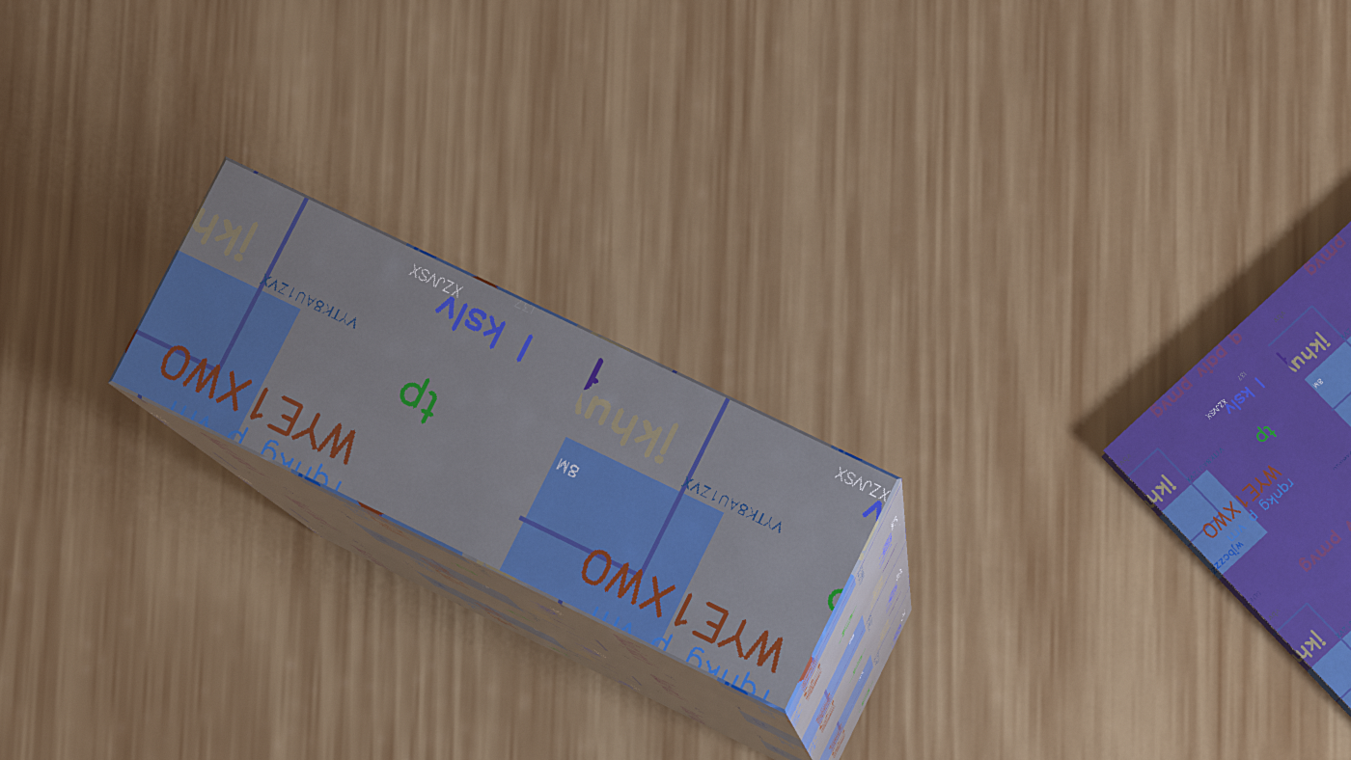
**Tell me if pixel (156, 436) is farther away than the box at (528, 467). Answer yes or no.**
yes

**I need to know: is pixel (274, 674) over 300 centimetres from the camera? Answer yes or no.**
no

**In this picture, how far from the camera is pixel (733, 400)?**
about 84 centimetres

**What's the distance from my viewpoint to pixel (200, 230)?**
about 86 centimetres

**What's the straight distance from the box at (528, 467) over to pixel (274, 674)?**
about 32 centimetres

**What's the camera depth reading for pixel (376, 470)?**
about 84 centimetres

